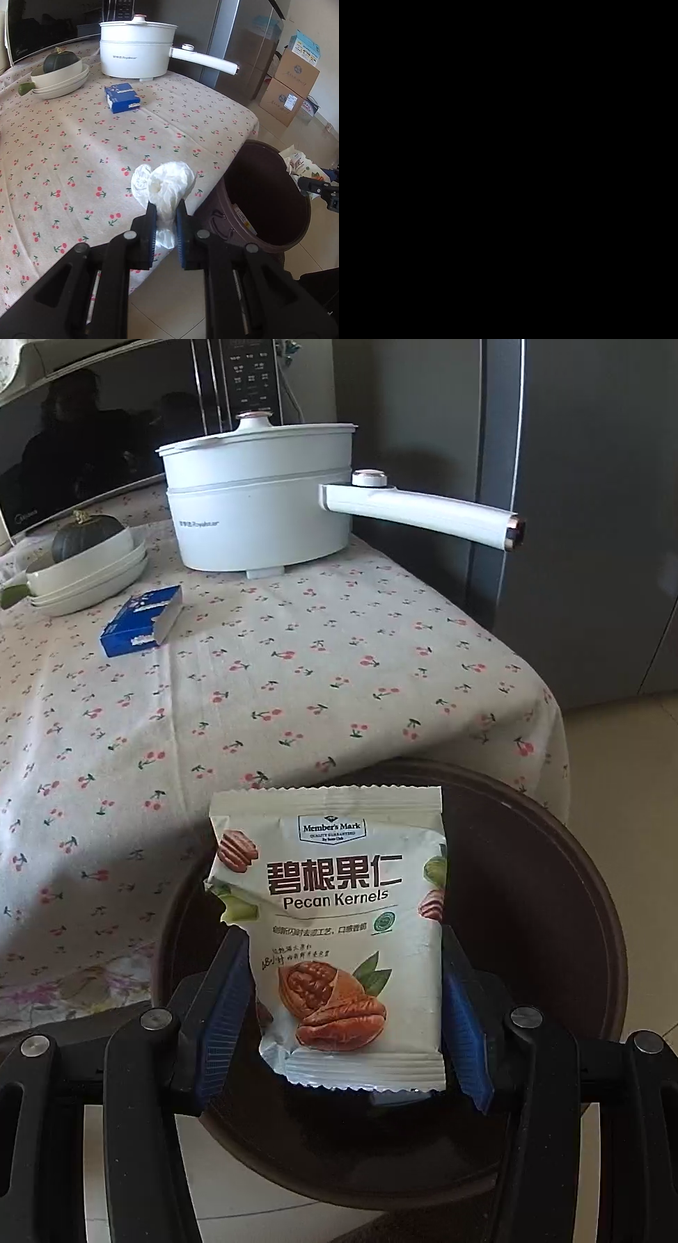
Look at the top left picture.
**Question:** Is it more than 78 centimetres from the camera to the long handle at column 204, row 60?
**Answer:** no

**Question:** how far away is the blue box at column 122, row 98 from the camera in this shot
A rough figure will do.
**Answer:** 28 centimetres

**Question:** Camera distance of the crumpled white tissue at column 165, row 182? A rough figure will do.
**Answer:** 12 centimetres

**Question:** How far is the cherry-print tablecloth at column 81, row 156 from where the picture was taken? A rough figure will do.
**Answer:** 22 centimetres

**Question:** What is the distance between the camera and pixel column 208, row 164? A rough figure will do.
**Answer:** 23 centimetres

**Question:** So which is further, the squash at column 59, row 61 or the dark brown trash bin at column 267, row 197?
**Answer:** the dark brown trash bin

